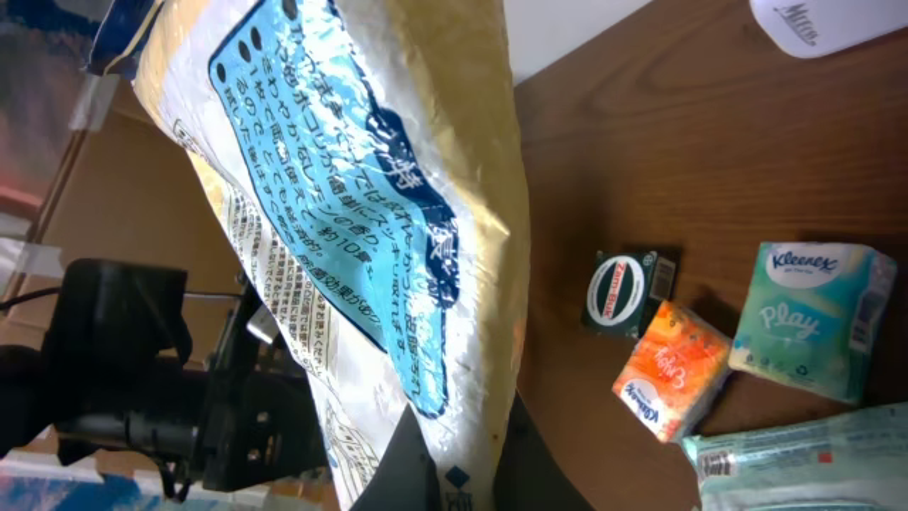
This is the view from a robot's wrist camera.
Could you figure out which of the teal tissue pack at column 820, row 283 and the packet at column 670, row 381 is farther away?
A. the teal tissue pack
B. the packet
B. the packet
need width of the packet at column 670, row 381
A. 2.1 inches
B. 8.6 inches
C. 4.2 inches
A. 2.1 inches
